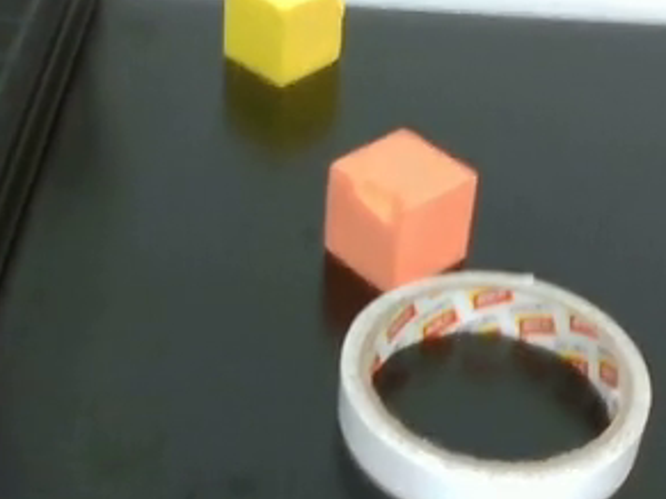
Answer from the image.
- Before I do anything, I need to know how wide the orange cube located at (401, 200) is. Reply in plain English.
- Best guess: 5.5 cm.
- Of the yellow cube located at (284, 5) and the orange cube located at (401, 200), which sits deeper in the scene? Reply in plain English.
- The yellow cube.
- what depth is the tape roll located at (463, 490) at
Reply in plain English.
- Maybe 43.2 cm.
